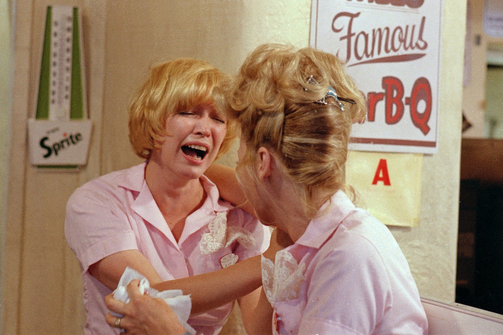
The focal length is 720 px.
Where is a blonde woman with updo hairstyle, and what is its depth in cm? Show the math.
Pixel: (315, 199)
Edge pixels: (266, 44), (357, 332)
Size in the image = sqrt((357 - 266)^2 + (332 - 44)^2) = 302 px
True size ≈ 47.3 cm
Distance from the camera = focal length * true size / size in the image = 720 * 47.3 / 302 = 112.8 cm
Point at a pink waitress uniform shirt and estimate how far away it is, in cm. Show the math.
Pixel: (147, 233)
Edge pixels: (65, 224), (262, 251)
Size in the image = sqrt((262 - 65)^2 + (251 - 224)^2) = 199 px
True size ≈ 38.0 cm
Distance from the camera = focal length * true size / size in the image = 720 * 38.0 / 199 = 137.5 cm
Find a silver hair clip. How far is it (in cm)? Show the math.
Pixel: (330, 94)
Edge pixels: (307, 81), (355, 103)
Size in the image = sqrt((355 - 307)^2 + (103 - 81)^2) = 53 px
True size ≈ 8.2 cm
Distance from the camera = focal length * true size / size in the image = 720 * 8.2 / 53 = 111.4 cm
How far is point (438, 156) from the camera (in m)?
1.542
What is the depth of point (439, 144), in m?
1.545
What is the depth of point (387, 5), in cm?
150.6
